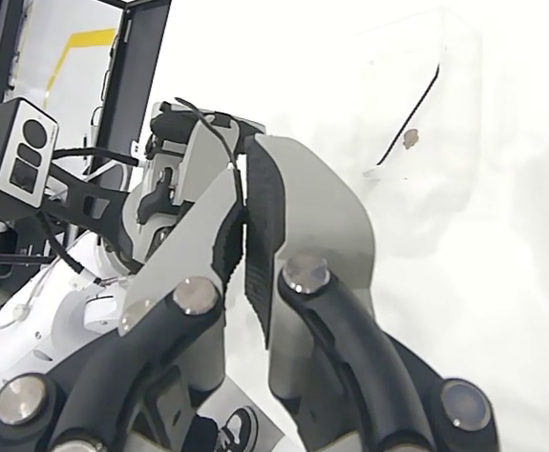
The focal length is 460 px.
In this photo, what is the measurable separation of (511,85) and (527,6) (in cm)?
4.8

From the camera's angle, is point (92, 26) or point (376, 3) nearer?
point (376, 3)

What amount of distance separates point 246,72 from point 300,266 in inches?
15.67

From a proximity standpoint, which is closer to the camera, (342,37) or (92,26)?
(342,37)

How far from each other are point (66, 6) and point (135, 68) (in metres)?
2.542

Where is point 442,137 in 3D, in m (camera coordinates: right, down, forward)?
(0.105, -0.053, 0.291)

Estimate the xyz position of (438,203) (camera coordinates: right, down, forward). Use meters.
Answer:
(0.101, -0.012, 0.293)

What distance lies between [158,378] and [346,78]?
0.314 metres

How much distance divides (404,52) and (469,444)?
292 millimetres

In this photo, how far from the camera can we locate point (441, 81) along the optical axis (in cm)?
29.1

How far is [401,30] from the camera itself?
0.314m

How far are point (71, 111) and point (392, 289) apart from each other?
2.879m

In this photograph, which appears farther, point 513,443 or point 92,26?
point 92,26

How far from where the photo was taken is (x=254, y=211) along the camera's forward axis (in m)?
0.110

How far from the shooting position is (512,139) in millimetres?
258

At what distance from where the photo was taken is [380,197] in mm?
325

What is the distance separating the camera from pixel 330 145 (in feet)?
1.186

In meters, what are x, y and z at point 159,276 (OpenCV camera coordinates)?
(-0.022, 0.010, 0.091)

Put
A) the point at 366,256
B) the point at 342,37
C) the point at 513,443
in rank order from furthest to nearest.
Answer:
the point at 342,37, the point at 513,443, the point at 366,256

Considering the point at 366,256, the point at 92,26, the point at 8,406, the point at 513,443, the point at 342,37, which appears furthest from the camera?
the point at 92,26

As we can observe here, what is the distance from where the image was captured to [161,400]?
0.081m

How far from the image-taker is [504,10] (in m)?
0.259

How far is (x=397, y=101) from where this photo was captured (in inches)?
12.42
